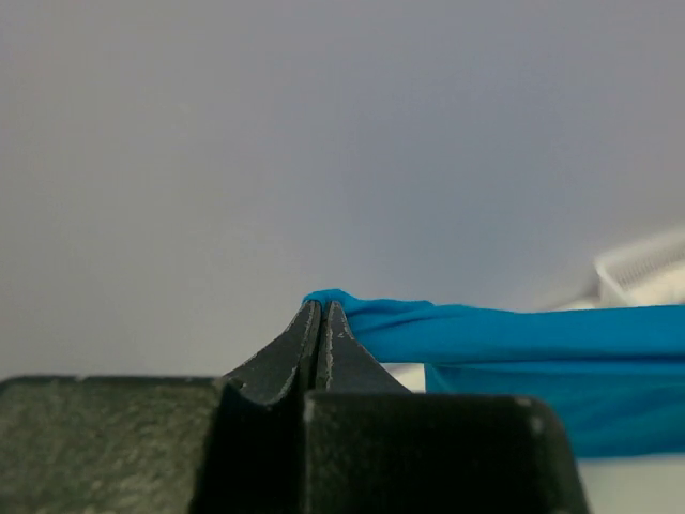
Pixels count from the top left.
**I want the depth gap: how far behind the surface at 126,69 is the surface at 596,270? Use inches. Spell it out.**
eighteen inches

**What depth does the camera see the surface at 97,205 at? Use inches. Spell it out.**
twelve inches

**Distance of the surface at 376,139 from the lens? Use inches. Spell it out.**
fourteen inches

**Can you tell how far the surface at 361,479 is from the camera? Use inches. Spell it out.**
one inch

**does the camera sit more than 8 inches from the surface at 496,15**
yep

